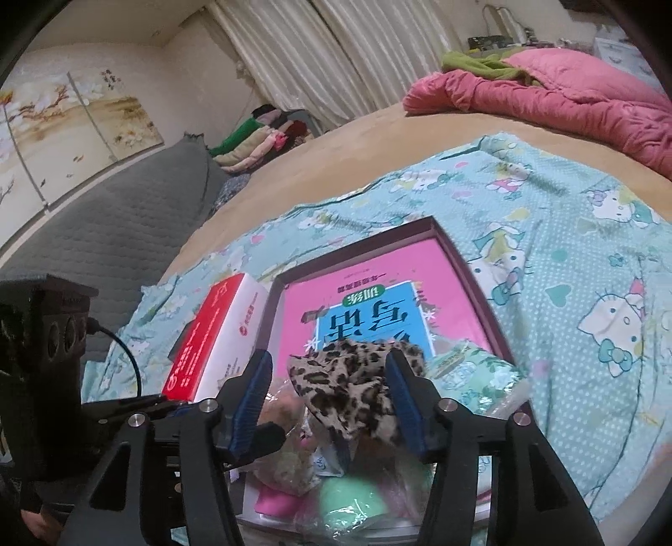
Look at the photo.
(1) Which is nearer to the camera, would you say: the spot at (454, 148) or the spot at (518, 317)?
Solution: The spot at (518, 317)
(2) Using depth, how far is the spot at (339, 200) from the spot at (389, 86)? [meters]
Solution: ~2.492 meters
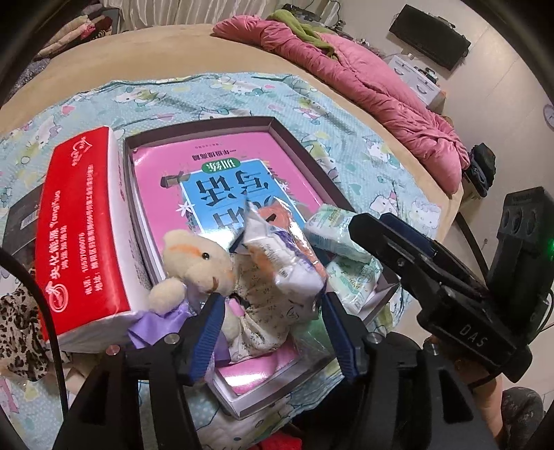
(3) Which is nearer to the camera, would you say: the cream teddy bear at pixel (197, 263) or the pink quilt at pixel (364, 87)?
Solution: The cream teddy bear
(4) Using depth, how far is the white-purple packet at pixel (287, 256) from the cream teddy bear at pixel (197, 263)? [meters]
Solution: ~0.057 meters
